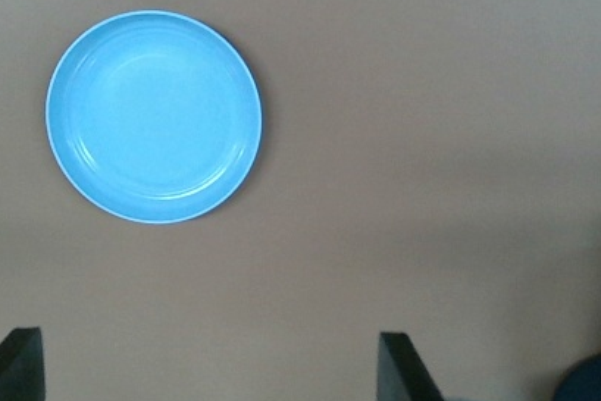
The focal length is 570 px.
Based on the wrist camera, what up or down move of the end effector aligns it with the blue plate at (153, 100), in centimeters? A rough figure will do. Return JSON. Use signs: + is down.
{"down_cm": -5}
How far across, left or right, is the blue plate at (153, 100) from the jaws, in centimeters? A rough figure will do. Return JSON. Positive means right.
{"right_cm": -8}
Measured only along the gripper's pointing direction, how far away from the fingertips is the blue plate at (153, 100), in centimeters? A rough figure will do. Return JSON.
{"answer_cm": 39}
